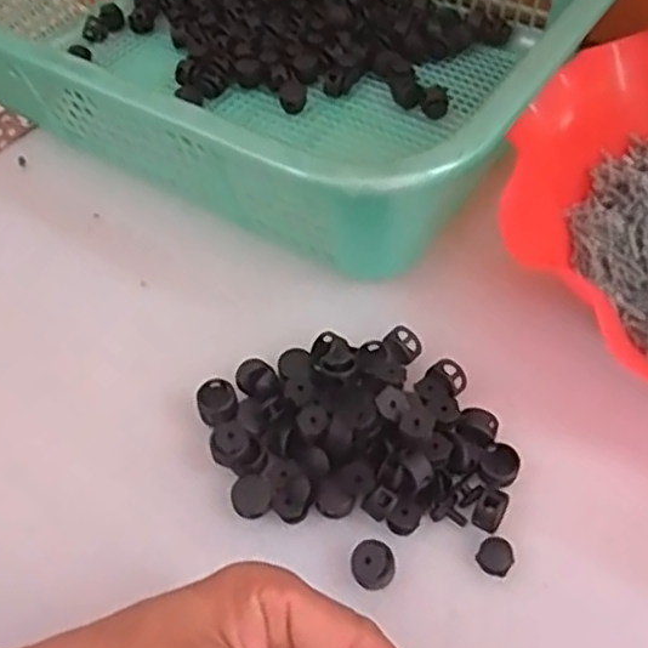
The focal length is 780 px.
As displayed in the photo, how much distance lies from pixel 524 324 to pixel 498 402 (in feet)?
0.165

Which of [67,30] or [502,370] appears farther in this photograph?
[67,30]

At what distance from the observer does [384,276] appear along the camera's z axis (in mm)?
391

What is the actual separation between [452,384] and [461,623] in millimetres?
98

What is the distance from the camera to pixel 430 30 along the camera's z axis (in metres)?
0.503

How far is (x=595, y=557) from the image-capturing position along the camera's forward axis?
317 mm

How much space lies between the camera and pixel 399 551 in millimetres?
322

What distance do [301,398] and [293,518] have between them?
50mm

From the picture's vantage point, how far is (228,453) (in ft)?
1.087

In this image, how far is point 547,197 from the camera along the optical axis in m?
0.385

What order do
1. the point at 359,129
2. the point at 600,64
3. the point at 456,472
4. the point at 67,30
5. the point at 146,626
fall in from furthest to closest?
the point at 67,30 > the point at 359,129 > the point at 600,64 > the point at 456,472 > the point at 146,626

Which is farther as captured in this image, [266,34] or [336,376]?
[266,34]

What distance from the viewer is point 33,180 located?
0.471m

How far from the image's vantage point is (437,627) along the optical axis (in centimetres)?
30.9

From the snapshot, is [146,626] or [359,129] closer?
[146,626]

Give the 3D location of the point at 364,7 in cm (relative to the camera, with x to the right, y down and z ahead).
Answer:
(2.8, -21.7, 52.6)

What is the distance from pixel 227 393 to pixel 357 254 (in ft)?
0.298

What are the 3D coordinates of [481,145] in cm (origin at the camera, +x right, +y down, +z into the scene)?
(6.3, -7.2, 31.2)

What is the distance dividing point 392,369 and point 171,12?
0.345 meters

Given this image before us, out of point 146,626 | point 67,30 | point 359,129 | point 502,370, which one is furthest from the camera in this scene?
point 67,30

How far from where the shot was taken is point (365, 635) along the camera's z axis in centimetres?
23.6

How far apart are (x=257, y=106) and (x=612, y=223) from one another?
23.4cm

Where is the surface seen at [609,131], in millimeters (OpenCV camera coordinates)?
(155, -105, 420)
